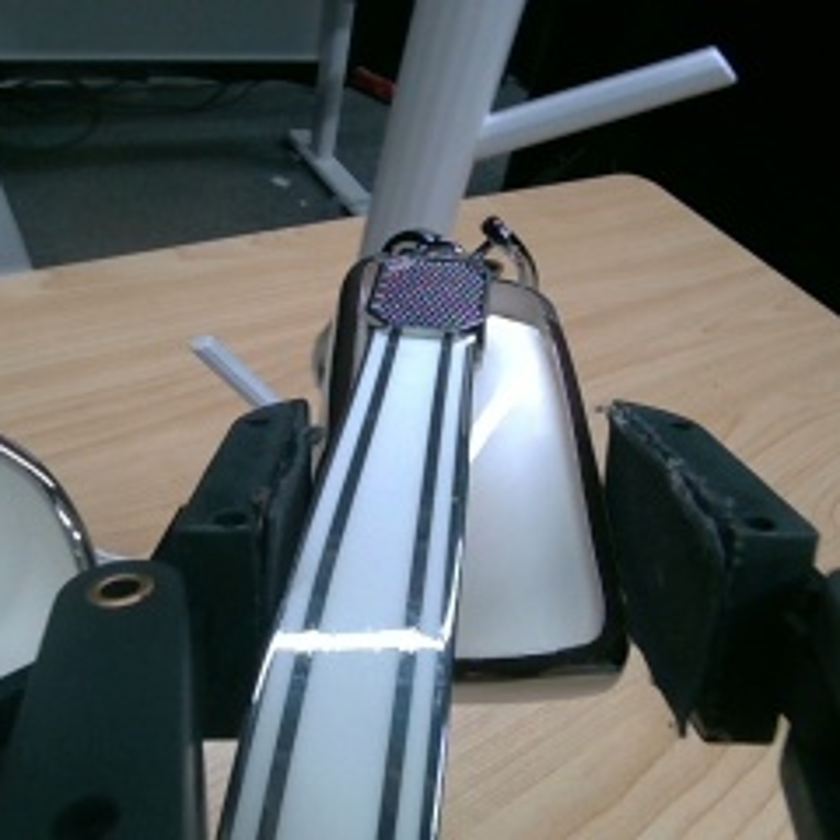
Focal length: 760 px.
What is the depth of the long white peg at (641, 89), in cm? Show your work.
True span ≈ 4.7 cm
Opposite edges: (479, 138), (731, 63)
Apparent span = √((731 − 479)² + (138 − 63)²) = 263 px
Depth = focal length × true span / apparent span = 760 × 4.7 / 263 = 13.6 cm
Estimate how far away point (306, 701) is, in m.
0.064
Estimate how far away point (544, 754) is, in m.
0.267
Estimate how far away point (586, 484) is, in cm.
9.7
